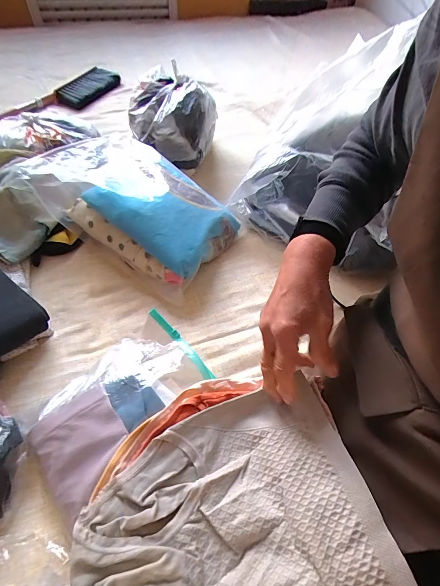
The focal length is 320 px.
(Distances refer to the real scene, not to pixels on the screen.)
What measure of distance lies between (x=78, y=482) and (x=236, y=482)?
0.546 feet

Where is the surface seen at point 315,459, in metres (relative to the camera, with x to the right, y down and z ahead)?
(0.101, 0.175, 0.333)

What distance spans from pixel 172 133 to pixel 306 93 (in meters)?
0.318

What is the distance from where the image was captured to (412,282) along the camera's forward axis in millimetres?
234

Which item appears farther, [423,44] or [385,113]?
[385,113]

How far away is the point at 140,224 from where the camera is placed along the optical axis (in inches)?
20.47

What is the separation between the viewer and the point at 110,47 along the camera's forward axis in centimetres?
91.9

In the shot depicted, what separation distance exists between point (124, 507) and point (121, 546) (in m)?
0.030

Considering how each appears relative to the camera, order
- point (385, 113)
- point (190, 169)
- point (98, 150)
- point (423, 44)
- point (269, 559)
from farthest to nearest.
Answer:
point (190, 169), point (98, 150), point (385, 113), point (269, 559), point (423, 44)

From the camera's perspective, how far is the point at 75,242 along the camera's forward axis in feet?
1.923

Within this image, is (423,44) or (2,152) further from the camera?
(2,152)

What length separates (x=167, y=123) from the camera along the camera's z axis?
0.658 metres

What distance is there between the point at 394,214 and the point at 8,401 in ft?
1.637

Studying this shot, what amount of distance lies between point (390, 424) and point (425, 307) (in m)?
0.141

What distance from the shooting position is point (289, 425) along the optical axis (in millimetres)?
368

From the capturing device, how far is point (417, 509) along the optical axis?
29.3 cm

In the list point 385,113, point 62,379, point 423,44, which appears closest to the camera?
point 423,44

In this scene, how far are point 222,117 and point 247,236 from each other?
15.95 inches

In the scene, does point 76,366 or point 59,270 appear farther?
point 59,270

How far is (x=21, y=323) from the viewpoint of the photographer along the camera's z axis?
0.441 m

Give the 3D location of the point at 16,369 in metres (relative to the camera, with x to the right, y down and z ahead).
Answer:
(-0.292, 0.110, 0.456)

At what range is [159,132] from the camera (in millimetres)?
661

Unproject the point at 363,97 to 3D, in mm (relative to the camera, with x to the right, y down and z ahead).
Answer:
(279, -381, 618)
